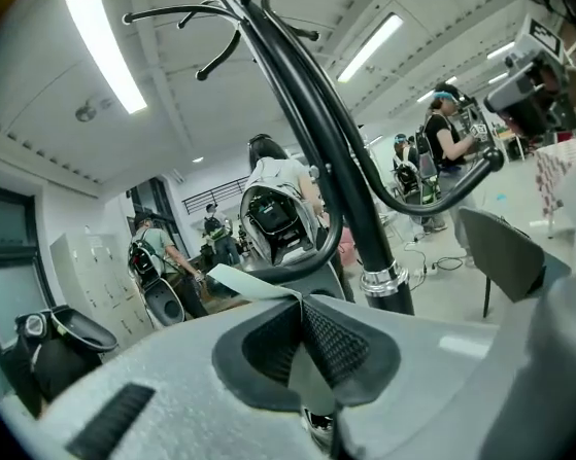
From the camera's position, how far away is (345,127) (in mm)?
122

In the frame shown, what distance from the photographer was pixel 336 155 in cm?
13.0

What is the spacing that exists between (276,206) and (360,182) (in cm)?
65.9

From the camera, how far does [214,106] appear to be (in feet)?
5.85

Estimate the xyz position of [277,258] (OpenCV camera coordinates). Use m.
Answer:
(-0.056, 0.156, 0.835)

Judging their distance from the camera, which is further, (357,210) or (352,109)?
(352,109)

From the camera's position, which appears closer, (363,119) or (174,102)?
(174,102)

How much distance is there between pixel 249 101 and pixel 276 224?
2354mm

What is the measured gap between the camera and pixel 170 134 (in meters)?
1.85

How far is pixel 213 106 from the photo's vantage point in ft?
5.83

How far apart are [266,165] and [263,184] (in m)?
0.20

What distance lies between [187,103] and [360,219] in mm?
2549

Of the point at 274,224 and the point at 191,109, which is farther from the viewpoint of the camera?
the point at 191,109

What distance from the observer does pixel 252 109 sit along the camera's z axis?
2.21m

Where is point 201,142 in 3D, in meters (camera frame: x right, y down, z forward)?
(-1.576, -1.537, 2.375)

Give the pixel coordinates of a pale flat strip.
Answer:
(242, 281)

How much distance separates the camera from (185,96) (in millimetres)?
1370

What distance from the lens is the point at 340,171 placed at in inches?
5.26
